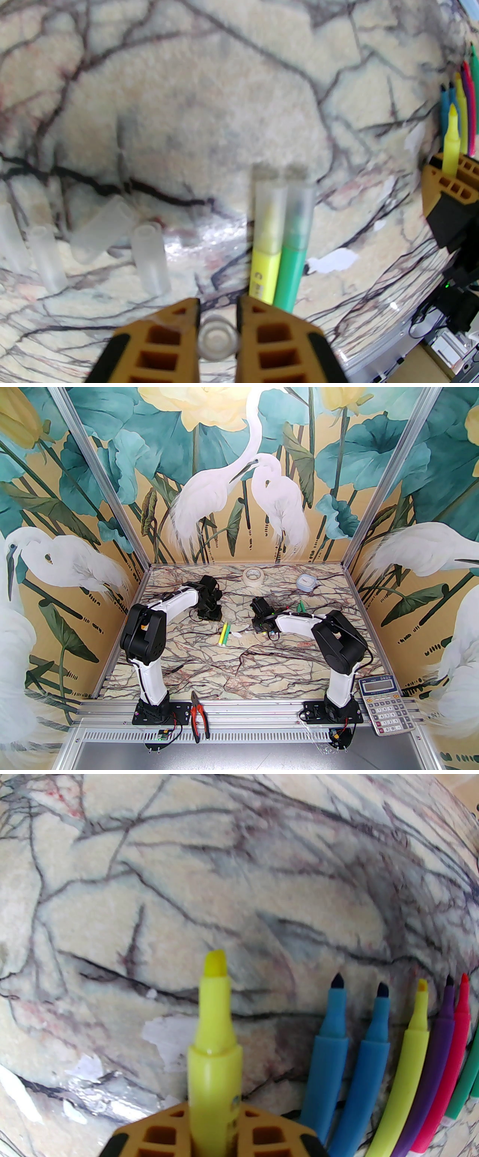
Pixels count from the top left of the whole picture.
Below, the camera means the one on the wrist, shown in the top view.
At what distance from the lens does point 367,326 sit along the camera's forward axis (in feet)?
0.738

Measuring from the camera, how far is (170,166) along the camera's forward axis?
0.108 m

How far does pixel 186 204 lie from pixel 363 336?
31.0cm

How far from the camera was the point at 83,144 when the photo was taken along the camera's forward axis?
0.312 ft

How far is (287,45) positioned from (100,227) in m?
0.124

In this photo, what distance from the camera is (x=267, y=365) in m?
0.058

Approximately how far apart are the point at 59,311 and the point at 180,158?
0.128m

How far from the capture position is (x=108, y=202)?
10.6 cm

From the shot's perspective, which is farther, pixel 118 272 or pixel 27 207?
pixel 118 272

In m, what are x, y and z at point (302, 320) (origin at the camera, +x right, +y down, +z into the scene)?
(0.027, 0.043, 0.067)

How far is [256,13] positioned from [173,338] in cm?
13.4

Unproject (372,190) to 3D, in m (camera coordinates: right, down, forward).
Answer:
(0.103, 0.005, 0.143)

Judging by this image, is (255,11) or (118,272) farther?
(118,272)

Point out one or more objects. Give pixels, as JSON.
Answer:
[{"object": "clear pen cap", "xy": [219, 341]}]

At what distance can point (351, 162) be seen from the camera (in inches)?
5.16

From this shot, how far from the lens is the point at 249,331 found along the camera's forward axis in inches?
2.53

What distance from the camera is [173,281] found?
12.9 centimetres

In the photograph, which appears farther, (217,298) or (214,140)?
(217,298)
